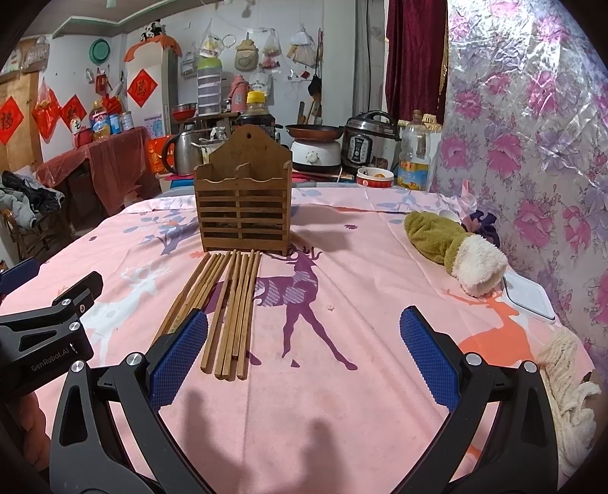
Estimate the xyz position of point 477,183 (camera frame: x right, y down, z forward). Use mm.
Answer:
(471, -163, 498)

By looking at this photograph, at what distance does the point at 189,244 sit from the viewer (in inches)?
14.77

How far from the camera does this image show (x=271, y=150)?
352 millimetres

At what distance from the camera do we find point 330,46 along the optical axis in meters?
1.644

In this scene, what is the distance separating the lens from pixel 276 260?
1.121 ft

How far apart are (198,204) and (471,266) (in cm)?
40.7

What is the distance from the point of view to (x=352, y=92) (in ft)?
6.244

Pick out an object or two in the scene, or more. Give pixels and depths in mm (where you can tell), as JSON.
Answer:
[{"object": "holder", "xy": [243, 205], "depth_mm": 334}, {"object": "chopsticks", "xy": [232, 308], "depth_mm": 242}, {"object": "cream knitted cloth", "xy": [566, 384]}, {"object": "white lid", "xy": [528, 296]}]

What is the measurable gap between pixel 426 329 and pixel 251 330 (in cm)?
18.0

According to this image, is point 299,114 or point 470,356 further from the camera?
point 299,114

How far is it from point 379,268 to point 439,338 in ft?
0.818

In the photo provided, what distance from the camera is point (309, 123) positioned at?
2.188 meters

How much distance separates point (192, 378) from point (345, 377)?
5.19 inches

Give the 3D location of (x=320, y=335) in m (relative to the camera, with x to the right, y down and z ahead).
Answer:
(0.015, 0.090, 0.215)

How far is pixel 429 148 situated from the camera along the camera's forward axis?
2.197 ft

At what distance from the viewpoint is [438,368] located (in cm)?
6.6

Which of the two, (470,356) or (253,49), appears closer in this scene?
(470,356)

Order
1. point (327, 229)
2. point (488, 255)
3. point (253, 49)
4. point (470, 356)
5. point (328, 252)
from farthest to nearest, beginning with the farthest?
1. point (253, 49)
2. point (327, 229)
3. point (328, 252)
4. point (488, 255)
5. point (470, 356)
